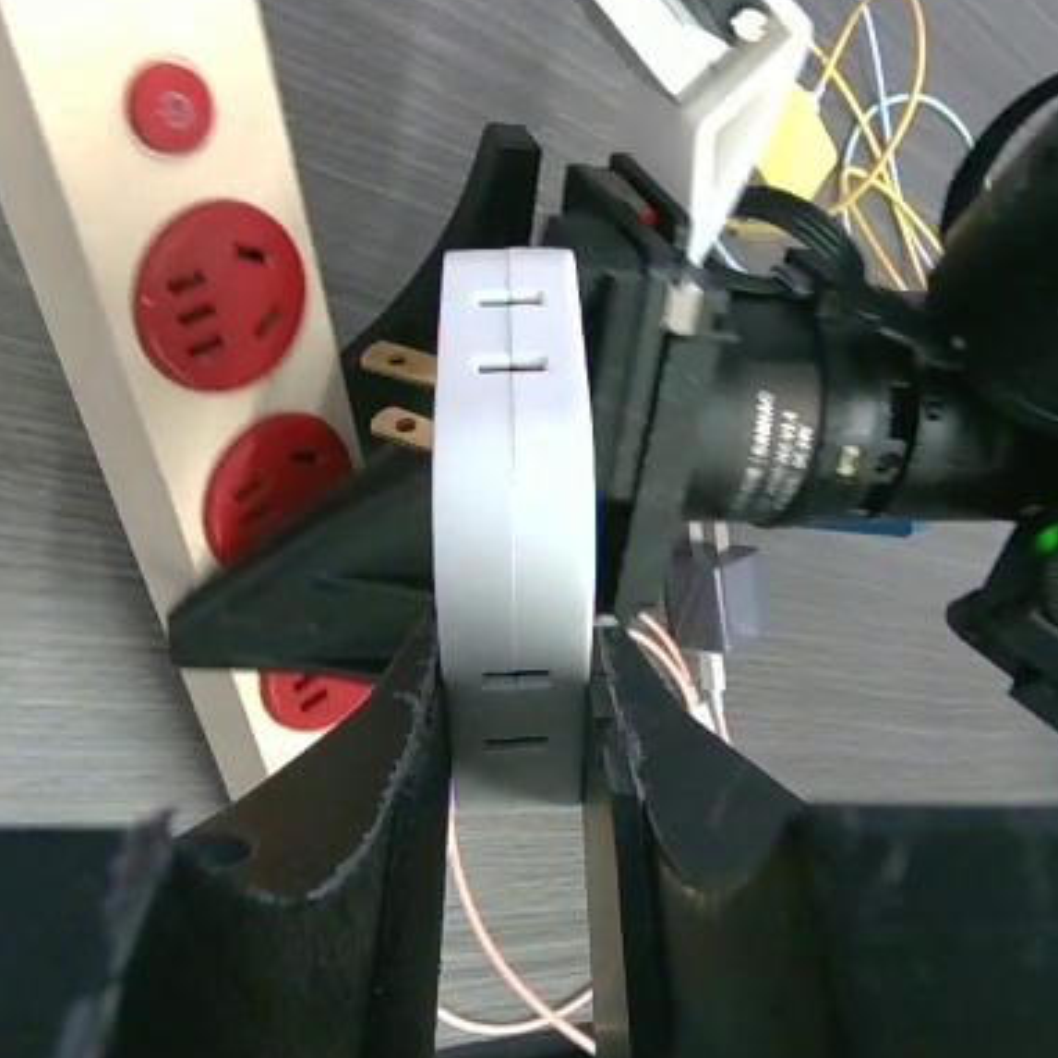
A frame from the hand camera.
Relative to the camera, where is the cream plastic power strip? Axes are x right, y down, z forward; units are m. (-0.072, -0.074, 0.172)
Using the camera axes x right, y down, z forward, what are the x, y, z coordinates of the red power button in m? (-0.065, -0.068, 0.184)
